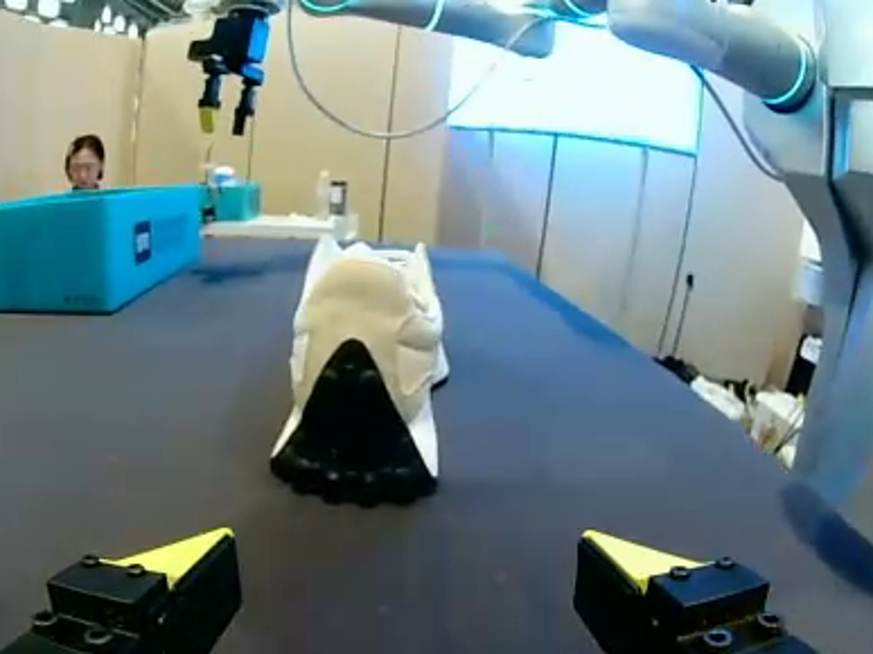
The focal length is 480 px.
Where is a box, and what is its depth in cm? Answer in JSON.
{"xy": [66, 251], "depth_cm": 44.7}
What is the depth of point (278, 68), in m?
2.11
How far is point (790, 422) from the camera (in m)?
1.67
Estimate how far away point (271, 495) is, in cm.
23.9
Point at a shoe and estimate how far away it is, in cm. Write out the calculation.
Pixel: (366, 359)
Endpoints: (350, 500), (377, 251)
Apparent size = √((377 − 350)² + (500 − 251)²) = 250 px
Physical size ≈ 12.5 cm
Depth = focal length × physical size / apparent size = 480 × 12.5 / 250 = 24.0 cm
